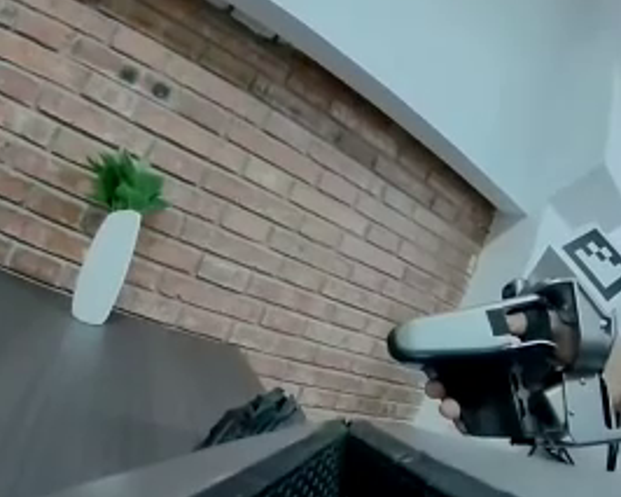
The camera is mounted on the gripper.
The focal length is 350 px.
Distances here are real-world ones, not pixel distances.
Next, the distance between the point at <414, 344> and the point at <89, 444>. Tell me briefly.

Approximately 32.1 cm.

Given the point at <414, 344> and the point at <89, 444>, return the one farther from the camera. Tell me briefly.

The point at <89, 444>.

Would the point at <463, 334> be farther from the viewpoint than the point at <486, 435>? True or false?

false

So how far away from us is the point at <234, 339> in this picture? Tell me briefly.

Looks like 81.3 cm.

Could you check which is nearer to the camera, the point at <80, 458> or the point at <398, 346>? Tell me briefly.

That's the point at <398, 346>.

